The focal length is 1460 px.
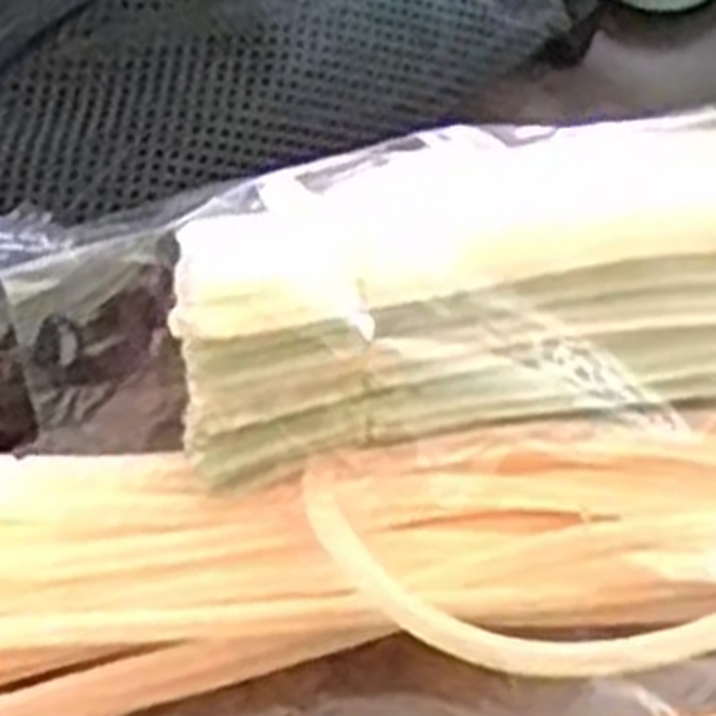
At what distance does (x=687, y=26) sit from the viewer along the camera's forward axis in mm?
542

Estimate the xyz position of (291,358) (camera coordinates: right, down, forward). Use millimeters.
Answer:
(-14, 0, 315)

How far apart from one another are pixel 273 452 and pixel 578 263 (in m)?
0.08

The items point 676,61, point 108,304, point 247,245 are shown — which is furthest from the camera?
point 676,61

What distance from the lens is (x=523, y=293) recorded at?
323 millimetres

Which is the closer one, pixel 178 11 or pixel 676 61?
pixel 178 11

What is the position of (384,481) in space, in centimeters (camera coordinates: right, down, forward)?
(0.6, 2.9, 34.0)

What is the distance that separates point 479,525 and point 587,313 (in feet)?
0.19

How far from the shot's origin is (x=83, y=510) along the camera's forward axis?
1.097 feet

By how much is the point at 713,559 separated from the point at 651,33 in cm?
25.5

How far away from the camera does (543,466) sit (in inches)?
13.69

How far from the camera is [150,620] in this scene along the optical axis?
0.34 meters

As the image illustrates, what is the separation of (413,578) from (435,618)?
0.01 m

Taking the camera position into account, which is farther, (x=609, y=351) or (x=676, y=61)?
(x=676, y=61)

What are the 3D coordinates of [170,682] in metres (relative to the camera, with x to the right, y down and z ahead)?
(-0.044, 0.076, 0.340)

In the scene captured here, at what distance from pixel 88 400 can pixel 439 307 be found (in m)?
0.12

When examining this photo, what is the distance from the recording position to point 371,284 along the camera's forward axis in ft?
1.02

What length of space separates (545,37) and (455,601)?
204 millimetres

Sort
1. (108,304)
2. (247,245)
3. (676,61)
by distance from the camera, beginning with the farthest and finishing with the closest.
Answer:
(676,61) → (108,304) → (247,245)

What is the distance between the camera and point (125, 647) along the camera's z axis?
339 mm

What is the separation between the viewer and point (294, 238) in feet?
1.09

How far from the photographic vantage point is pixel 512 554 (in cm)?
34.6
